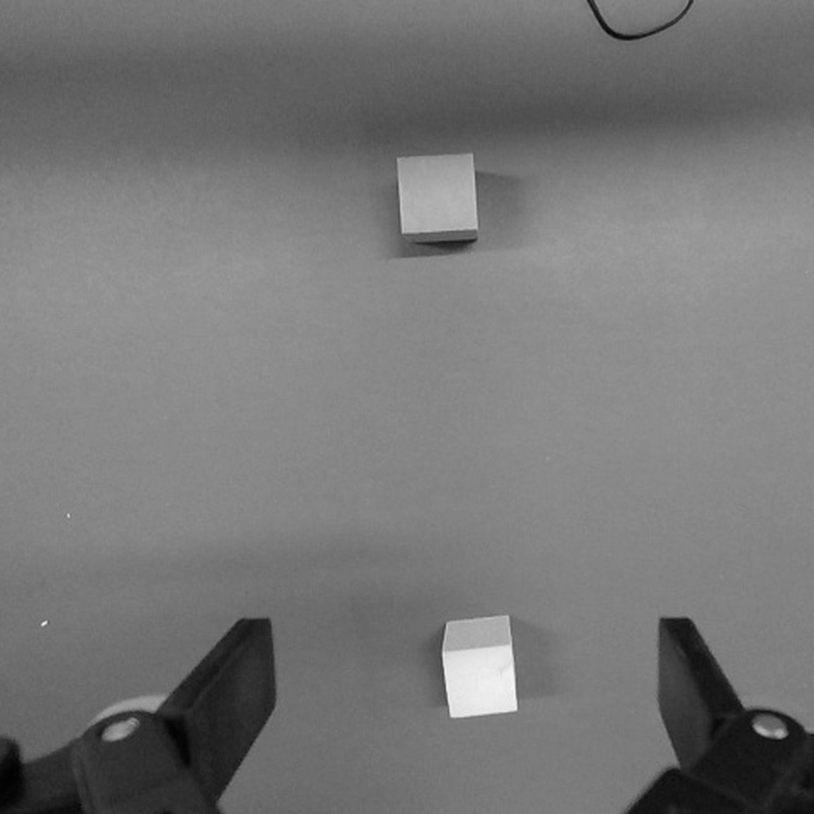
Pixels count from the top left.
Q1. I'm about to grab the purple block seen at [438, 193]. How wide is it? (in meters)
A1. 0.063

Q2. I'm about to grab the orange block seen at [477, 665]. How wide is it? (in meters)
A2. 0.064

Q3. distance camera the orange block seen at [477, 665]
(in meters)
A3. 0.577

